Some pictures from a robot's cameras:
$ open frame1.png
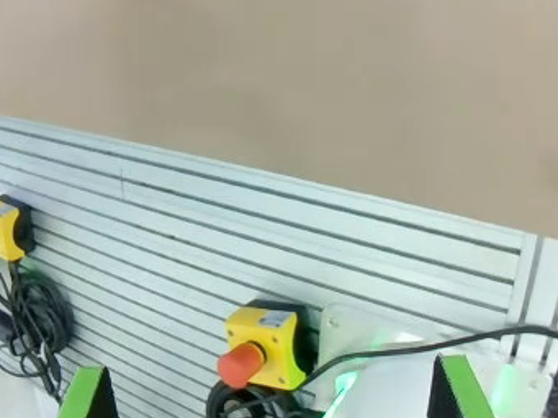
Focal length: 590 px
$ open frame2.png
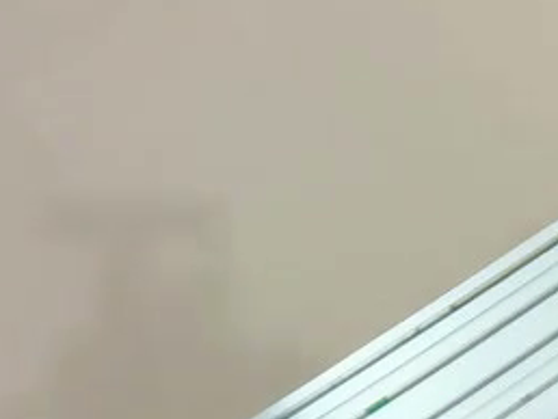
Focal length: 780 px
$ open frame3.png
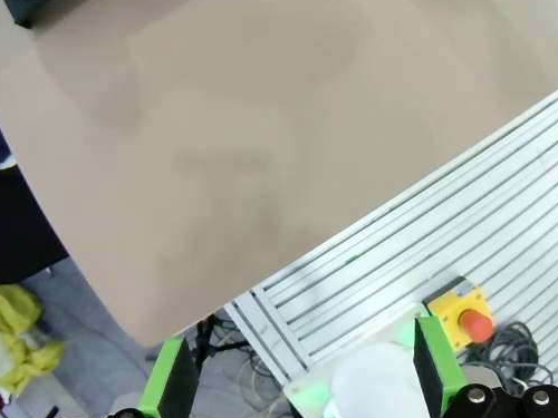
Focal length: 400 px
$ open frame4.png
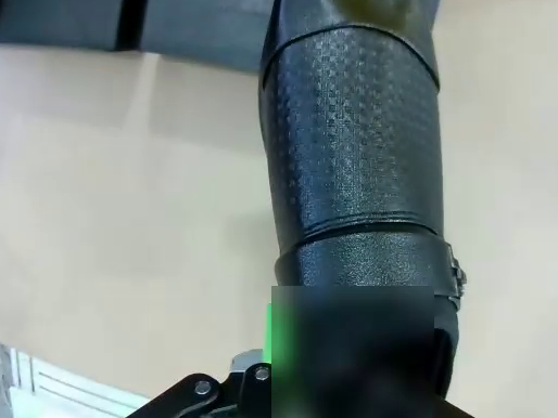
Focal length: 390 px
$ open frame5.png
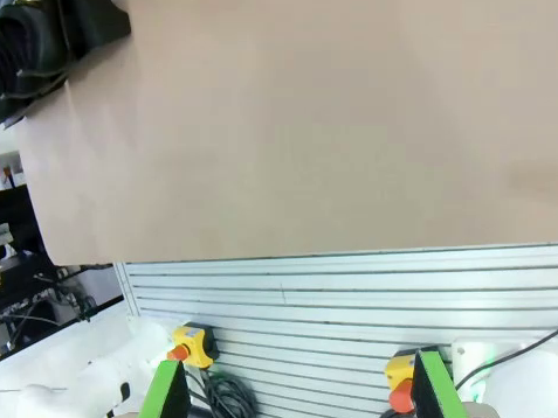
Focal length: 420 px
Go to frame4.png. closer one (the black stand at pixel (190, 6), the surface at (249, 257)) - The black stand at pixel (190, 6).
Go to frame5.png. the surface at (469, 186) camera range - 38 centimetres.
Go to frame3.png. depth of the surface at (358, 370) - 52 centimetres.
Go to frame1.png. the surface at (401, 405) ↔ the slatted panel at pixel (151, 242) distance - 38 centimetres.
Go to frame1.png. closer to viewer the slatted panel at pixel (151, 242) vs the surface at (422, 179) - The surface at (422, 179).
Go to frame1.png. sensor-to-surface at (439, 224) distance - 52 centimetres.
